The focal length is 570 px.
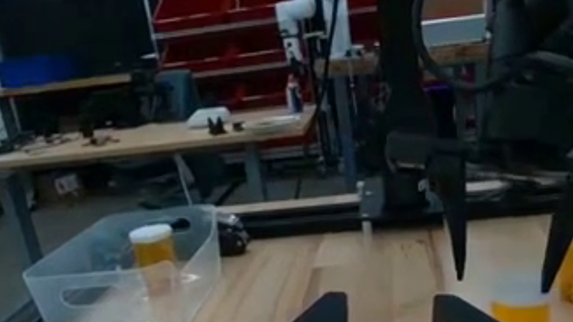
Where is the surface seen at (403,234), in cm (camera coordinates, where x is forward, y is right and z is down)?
(70.5, 14.9, 9.3)

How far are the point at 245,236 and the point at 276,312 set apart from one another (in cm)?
21.1

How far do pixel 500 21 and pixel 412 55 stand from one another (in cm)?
28.3

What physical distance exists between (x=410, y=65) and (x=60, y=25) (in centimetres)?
495.4

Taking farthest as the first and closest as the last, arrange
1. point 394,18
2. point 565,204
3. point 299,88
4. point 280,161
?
point 280,161 > point 299,88 > point 394,18 > point 565,204

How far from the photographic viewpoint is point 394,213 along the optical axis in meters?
0.725

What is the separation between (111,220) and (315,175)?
10.439 ft

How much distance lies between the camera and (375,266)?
0.619 meters

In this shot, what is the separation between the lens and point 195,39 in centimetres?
428.9

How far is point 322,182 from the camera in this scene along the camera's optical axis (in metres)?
3.643

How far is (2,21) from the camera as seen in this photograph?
17.070ft

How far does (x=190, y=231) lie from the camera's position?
0.685m

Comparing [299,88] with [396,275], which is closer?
[396,275]

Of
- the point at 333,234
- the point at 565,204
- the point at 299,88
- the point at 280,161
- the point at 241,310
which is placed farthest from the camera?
the point at 280,161

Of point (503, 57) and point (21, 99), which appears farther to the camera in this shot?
point (21, 99)

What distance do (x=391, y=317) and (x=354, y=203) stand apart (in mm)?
300

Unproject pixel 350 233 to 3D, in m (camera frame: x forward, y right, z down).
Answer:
(0.743, 0.086, 0.095)

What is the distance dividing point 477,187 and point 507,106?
46.1 centimetres

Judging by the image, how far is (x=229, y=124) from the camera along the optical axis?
98.72 inches

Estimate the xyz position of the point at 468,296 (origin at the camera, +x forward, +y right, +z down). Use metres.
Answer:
(0.519, 0.174, 0.128)

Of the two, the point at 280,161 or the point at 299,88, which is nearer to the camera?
the point at 299,88

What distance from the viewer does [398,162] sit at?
1.334 feet

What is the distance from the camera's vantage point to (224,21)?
423.3cm
